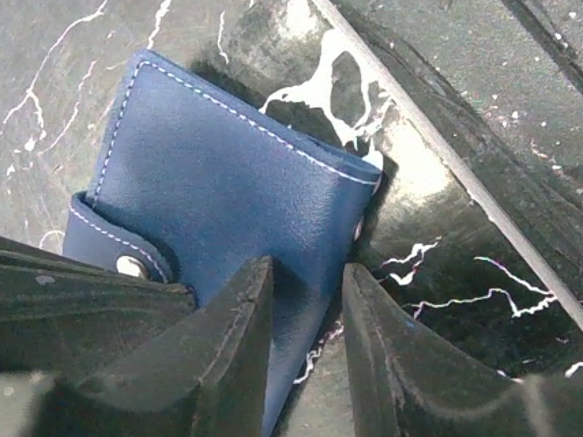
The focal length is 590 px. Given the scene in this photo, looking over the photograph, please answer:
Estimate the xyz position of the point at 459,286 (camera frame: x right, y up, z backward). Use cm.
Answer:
(4.1, -1.7, -14.3)

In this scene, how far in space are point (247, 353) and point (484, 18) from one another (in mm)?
101

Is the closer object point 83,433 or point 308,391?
point 83,433

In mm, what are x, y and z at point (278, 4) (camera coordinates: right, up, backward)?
(-3, 56, -153)

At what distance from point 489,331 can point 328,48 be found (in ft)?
0.26

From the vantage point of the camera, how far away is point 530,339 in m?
0.14

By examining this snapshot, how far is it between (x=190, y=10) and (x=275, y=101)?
0.121ft

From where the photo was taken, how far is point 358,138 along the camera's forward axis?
0.15 m

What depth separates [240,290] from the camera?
0.394ft

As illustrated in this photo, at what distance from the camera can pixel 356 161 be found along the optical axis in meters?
0.14

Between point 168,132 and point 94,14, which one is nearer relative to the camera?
point 168,132

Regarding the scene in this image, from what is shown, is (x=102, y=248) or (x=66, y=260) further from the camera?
(x=102, y=248)

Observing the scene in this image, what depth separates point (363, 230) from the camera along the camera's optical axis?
152mm

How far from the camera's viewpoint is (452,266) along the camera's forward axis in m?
0.14

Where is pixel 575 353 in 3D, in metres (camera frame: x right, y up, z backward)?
(0.065, -0.031, -0.133)

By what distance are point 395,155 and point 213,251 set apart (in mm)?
53

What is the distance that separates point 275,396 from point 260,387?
4.8cm

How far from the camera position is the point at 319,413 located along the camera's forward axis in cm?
16.6

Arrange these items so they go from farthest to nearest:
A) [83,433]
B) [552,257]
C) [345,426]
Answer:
1. [345,426]
2. [552,257]
3. [83,433]

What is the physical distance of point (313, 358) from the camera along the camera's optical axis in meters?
0.16

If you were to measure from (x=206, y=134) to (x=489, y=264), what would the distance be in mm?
77

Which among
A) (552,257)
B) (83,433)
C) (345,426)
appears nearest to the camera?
(83,433)

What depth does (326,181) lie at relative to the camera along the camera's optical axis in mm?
139
